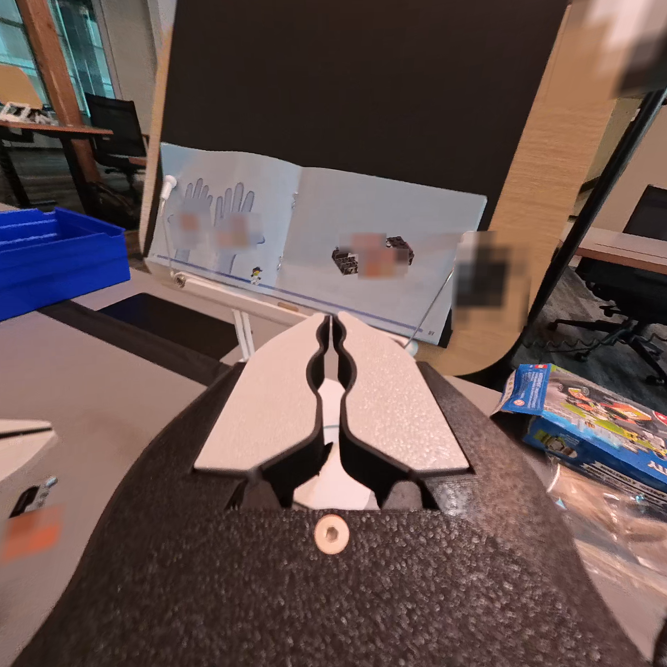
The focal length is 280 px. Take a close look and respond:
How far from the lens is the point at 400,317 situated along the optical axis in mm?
210

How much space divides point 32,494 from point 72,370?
175 millimetres

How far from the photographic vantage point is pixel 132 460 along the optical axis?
28.3 cm

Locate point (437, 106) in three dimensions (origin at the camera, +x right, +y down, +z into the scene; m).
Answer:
(0.070, -0.152, 0.192)

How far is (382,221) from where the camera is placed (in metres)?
0.208

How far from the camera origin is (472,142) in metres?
0.190

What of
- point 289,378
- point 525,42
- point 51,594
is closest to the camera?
point 289,378

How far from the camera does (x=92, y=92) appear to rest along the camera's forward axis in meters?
4.472

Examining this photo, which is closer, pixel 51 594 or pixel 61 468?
pixel 51 594

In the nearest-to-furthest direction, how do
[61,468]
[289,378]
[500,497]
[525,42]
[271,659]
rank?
1. [271,659]
2. [500,497]
3. [289,378]
4. [525,42]
5. [61,468]

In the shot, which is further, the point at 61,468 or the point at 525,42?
the point at 61,468

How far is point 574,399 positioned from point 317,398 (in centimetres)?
43.2

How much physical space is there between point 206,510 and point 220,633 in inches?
0.81

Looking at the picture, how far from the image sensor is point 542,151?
18.1 cm

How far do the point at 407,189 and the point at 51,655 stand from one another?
23.7 cm

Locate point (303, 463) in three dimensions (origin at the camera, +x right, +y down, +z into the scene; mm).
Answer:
(-8, 32, 70)

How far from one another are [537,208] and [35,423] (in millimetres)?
327

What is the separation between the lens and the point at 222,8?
0.223m

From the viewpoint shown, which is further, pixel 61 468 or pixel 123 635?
pixel 61 468

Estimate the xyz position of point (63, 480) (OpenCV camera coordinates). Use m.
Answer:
(-0.248, 0.135, 0.260)

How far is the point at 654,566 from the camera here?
0.256 m

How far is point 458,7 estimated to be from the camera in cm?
18.4

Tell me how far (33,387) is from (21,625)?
25.2cm
